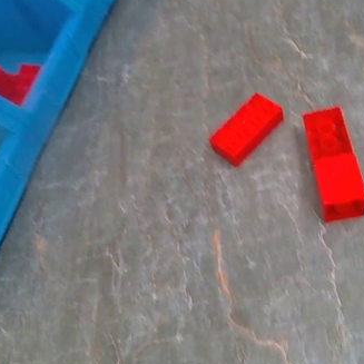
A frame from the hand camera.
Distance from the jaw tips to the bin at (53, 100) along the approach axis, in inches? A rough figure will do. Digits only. 14
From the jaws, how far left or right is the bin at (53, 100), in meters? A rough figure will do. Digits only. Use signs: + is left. +0.16
